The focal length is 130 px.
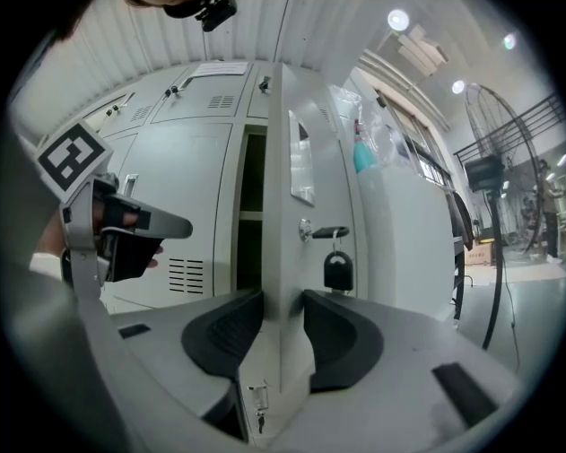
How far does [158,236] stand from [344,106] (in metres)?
0.648

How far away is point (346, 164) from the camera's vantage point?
310 millimetres

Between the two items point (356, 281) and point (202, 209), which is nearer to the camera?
point (202, 209)

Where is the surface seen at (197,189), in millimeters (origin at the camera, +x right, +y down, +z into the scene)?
(-165, -70, 231)

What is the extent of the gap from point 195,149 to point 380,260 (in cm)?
45.9

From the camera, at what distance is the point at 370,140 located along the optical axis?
36.5 centimetres

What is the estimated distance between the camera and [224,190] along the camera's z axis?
24.2 centimetres

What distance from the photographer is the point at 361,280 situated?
0.260m

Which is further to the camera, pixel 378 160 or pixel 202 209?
pixel 378 160

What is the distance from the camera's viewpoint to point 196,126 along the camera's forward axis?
25.2 centimetres

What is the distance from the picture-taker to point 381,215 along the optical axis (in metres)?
0.260

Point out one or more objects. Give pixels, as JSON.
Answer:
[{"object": "latch", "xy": [322, 232]}, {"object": "black padlock", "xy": [337, 270]}]

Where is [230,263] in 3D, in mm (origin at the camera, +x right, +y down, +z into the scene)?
(-90, 64, 223)

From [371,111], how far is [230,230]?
0.739 metres

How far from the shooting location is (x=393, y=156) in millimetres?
377

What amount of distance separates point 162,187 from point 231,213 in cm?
16.2

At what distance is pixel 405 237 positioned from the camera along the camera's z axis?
0.791ft
